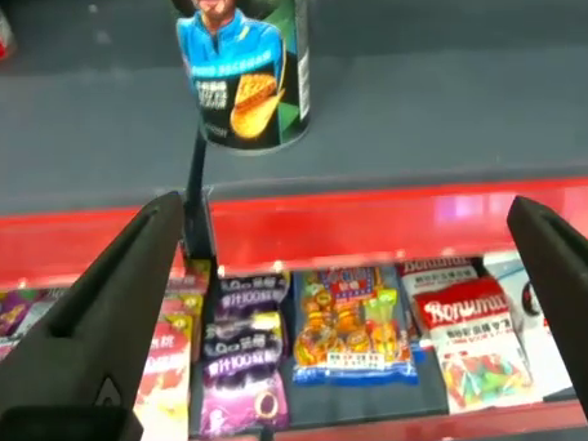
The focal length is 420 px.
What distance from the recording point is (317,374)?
518 mm

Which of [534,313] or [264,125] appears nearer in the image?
[264,125]

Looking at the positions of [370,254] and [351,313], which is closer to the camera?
[370,254]

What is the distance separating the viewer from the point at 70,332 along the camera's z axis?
0.082 m

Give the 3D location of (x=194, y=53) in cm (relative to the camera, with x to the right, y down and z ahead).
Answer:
(-4.7, -7.9, 20.4)

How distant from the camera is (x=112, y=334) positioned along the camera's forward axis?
0.084m

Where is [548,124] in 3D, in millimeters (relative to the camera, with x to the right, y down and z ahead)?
(151, -57, 240)

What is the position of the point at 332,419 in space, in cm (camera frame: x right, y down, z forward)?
(4.6, 24.1, 50.1)

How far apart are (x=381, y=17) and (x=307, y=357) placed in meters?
0.391

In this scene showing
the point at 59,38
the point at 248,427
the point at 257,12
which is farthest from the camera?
the point at 248,427

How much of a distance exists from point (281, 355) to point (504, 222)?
400mm

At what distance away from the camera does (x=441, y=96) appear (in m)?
0.267

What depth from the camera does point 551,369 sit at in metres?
0.530

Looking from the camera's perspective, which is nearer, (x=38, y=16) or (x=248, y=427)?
(x=38, y=16)

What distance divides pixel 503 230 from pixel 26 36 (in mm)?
382

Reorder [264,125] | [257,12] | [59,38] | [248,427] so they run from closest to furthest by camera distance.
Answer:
1. [257,12]
2. [264,125]
3. [59,38]
4. [248,427]

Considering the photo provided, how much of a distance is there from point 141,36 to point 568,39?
1.113ft

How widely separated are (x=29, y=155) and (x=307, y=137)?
15.5cm

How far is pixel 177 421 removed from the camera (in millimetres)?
502

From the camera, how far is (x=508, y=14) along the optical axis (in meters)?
0.366

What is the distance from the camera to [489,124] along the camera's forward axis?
0.242 meters

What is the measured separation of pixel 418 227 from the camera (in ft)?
0.705

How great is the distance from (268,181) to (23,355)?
15.2 centimetres
